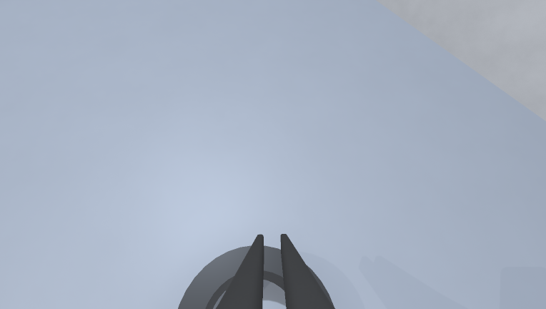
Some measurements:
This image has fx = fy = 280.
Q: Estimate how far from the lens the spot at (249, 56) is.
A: About 389 millimeters
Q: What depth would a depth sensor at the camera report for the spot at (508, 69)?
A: About 443 millimeters
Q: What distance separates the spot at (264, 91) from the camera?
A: About 358 millimeters
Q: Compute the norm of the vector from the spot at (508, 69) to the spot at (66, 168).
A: About 618 millimeters
